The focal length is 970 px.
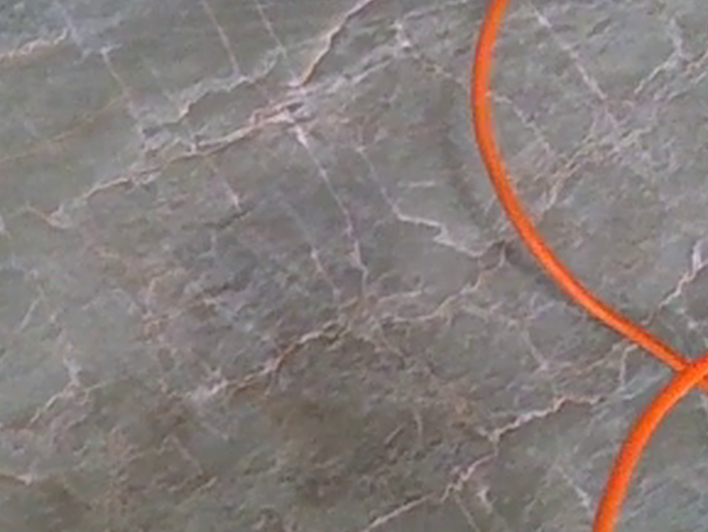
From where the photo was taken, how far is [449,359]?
13.1 cm

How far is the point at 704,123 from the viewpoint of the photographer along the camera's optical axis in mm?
134

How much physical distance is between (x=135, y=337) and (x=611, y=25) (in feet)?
0.251

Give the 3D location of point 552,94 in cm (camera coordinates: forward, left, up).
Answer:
(13.2, -2.7, 2.3)

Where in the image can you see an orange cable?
(505, 187)

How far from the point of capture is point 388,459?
13.1cm

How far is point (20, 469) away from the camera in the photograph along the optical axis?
0.127 metres

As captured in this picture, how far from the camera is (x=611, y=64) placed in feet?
0.435

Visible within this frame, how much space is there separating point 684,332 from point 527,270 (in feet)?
0.076

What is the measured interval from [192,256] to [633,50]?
6.6 cm

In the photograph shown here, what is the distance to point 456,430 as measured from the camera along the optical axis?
0.431 feet

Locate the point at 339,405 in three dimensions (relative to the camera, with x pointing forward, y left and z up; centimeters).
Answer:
(13.0, 0.2, -1.9)

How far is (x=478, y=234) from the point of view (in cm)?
13.2

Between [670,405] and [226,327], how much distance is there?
0.202 ft

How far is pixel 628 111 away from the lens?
13.3cm
